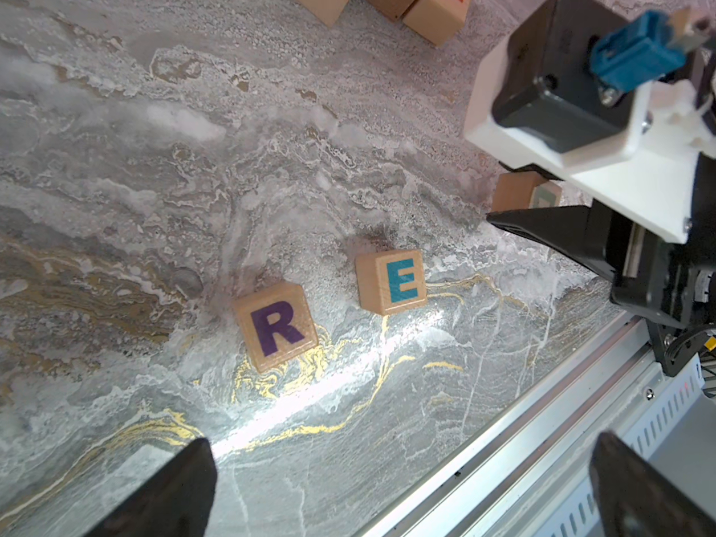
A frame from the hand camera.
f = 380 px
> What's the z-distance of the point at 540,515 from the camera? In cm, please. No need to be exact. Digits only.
29
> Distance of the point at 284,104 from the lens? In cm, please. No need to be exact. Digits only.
21
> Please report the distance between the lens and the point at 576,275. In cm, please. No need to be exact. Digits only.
30
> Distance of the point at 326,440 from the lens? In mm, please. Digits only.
225
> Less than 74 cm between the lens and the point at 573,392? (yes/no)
yes
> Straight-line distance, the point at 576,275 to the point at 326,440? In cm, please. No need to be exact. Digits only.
23
